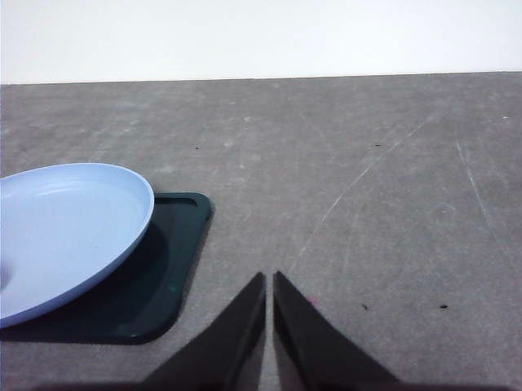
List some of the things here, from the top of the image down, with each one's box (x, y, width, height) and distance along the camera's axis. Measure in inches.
1. light blue bowl: [0, 163, 154, 165]; 12.9 in
2. black plastic tray: [0, 193, 211, 151]; 10.4 in

